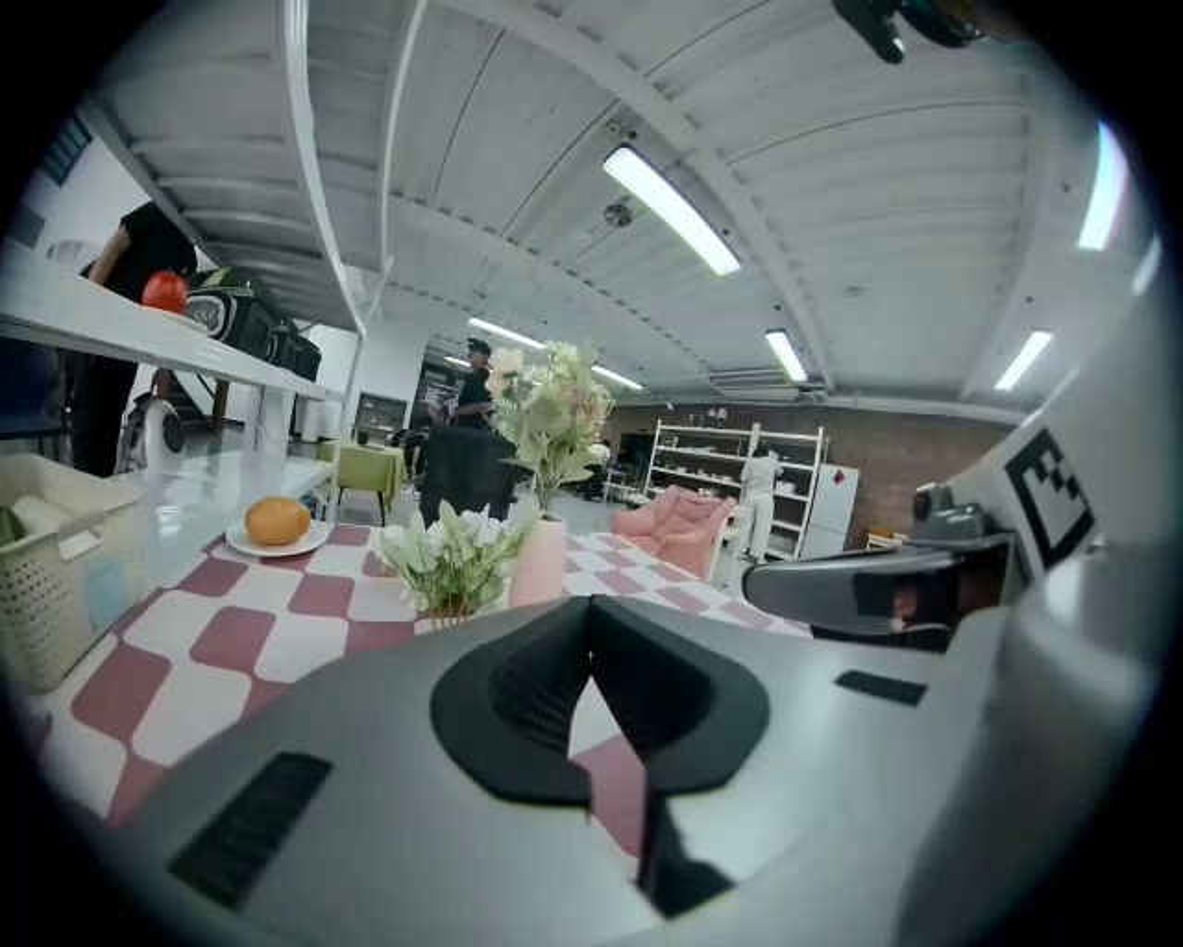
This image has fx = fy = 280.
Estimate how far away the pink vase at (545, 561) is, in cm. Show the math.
Physical span ≈ 5.5 cm
Endpoints: (513, 560), (565, 563)
Span in pixels = √((565 - 513)² + (563 - 560)²) = 52 px
Distance from the camera = focal length × physical span / span in pixels = 280 × 5.5 / 52 = 29.6 cm
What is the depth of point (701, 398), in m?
4.869
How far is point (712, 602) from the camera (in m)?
0.422
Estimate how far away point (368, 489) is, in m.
1.921
